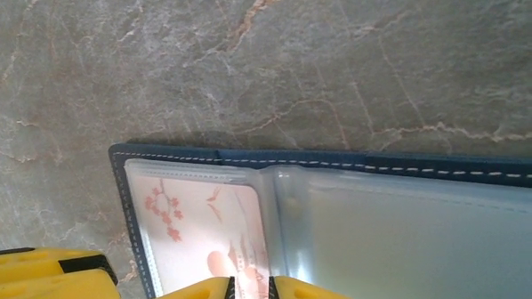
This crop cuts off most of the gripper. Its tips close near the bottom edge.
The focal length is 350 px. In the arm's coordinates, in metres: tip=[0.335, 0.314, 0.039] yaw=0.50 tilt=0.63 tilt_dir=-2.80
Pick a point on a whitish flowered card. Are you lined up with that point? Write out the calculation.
Whitish flowered card: pixel (200, 226)
Spot straight below the gripper: (269, 274)
Error right in the image ≈ -0.026 m
Error up in the image ≈ 0.006 m
Image right, in the arm's axes = (cos(yaw), sin(yaw)) = (cos(0.50), sin(0.50)) = (0.878, 0.479)
Image up, in the arm's axes = (-sin(yaw), cos(yaw)) = (-0.479, 0.878)
Move = error right × image right + error up × image up = -0.026 × (0.878, 0.479) + 0.006 × (-0.479, 0.878) = (-0.026, -0.007) m
Target = tip + move = (0.335, 0.314) + (-0.026, -0.007) = (0.309, 0.307) m
Length of the move = √((-0.026)² + (-0.007)²) = 0.027 m
Lined up (within 0.02 m)? 0.027 ≥ 0.02, so no
